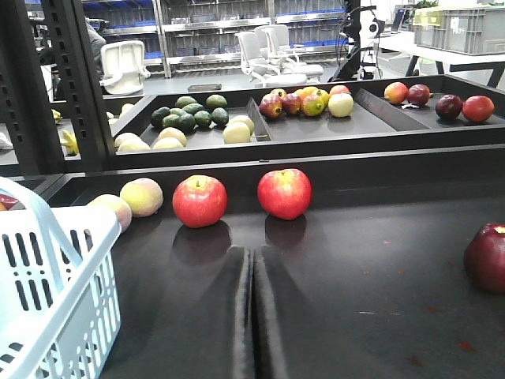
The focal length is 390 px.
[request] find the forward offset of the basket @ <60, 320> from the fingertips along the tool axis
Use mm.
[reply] 144 millimetres
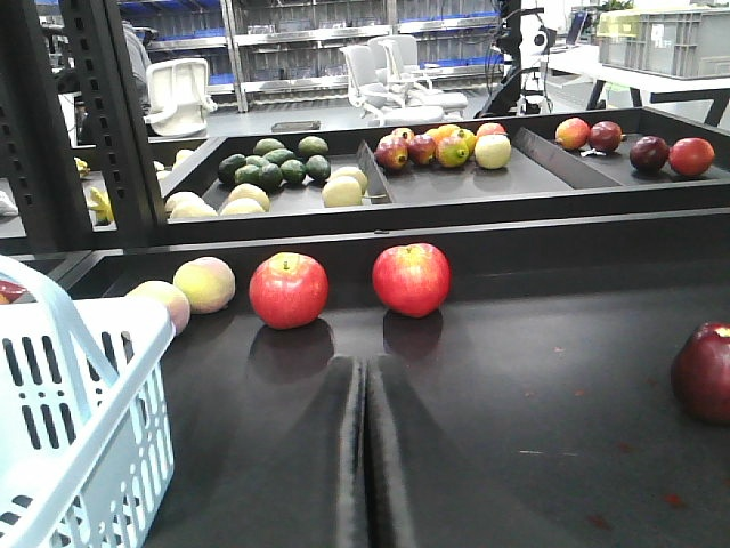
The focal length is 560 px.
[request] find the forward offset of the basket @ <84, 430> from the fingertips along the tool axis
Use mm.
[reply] 160 millimetres
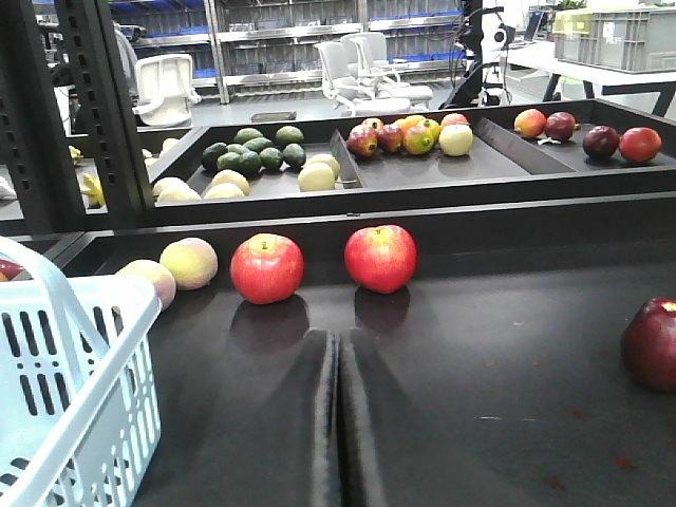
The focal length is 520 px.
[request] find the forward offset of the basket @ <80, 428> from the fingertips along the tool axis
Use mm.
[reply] 146 millimetres
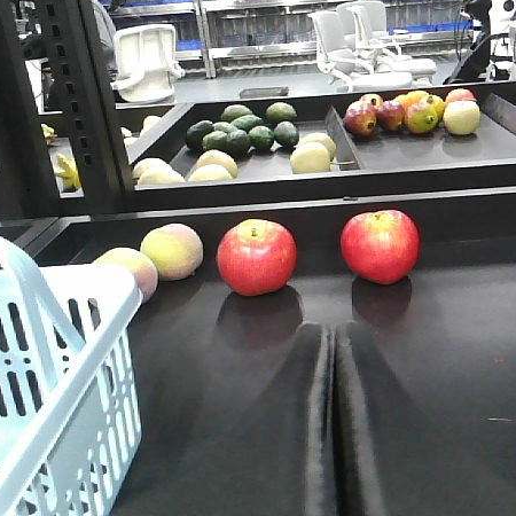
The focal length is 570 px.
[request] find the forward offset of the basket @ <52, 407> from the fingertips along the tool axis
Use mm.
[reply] 152 millimetres
